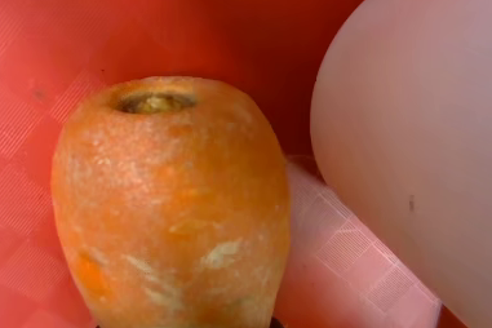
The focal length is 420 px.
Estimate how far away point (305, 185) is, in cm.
10.4
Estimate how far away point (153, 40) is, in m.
0.083
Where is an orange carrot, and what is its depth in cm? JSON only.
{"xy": [171, 195], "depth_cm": 6.1}
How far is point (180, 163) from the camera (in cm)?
6.1
